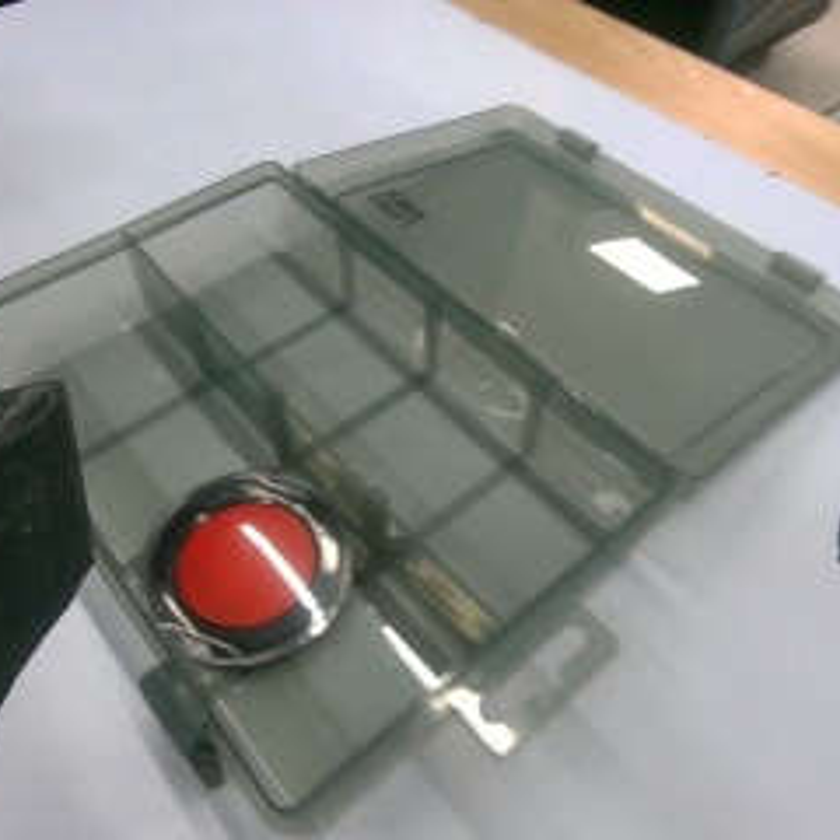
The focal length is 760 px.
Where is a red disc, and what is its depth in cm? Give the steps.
Location: (246, 551)
Edges: (176, 565), (316, 565)
Size in the image = 316 - 176 = 140 px
True size ≈ 4.1 cm
Distance from the camera = focal length × true size / size in the image = 760 × 4.1 / 140 = 22.3 cm
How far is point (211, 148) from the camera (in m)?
0.38
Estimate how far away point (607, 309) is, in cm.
30.1
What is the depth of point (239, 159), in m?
0.37
